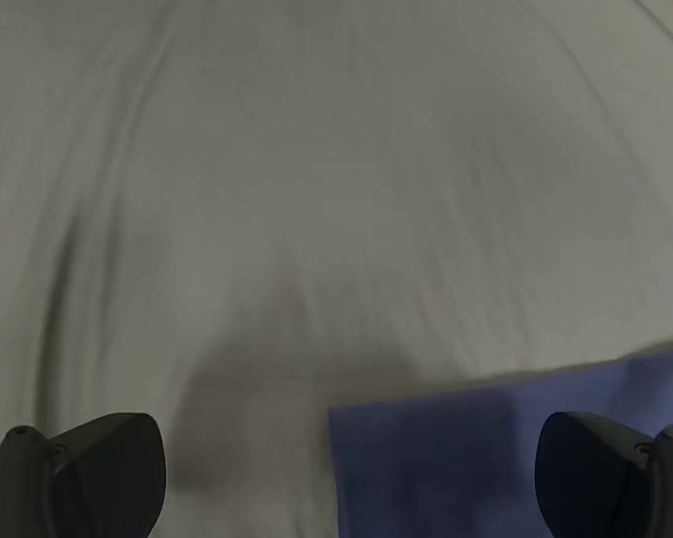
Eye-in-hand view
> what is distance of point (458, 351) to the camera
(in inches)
4.6 in
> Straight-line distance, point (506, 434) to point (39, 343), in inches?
6.3 in
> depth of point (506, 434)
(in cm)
10.5 cm
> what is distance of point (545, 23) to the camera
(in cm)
22.7 cm
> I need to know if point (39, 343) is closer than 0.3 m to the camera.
yes
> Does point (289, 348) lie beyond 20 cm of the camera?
no
